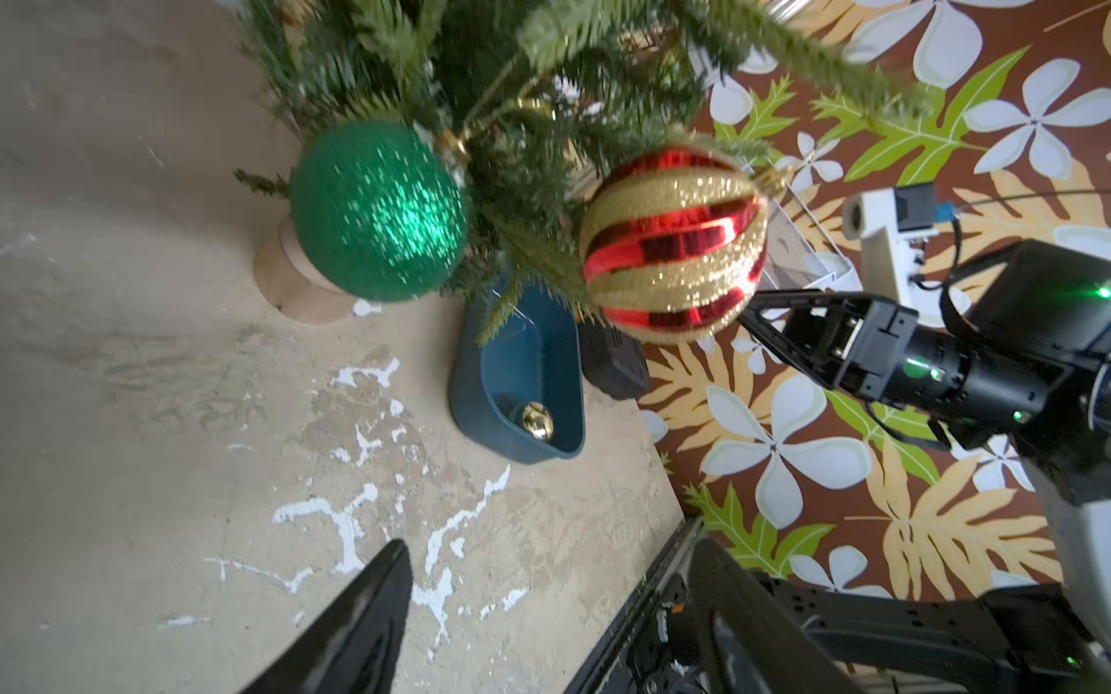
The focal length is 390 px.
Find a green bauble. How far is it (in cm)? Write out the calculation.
Pixel: (376, 198)
Edges: (315, 265), (438, 161)
Apparent size = sqrt((438 - 315)^2 + (265 - 161)^2) = 161 px
Actual size ≈ 5.1 cm
Depth = focal length * actual size / apparent size = 390 * 5.1 / 161 = 12.4 cm
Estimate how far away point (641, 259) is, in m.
0.153
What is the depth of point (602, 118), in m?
0.185
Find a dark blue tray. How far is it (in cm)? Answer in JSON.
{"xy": [526, 367], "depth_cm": 53.8}
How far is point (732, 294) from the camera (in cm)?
15.6
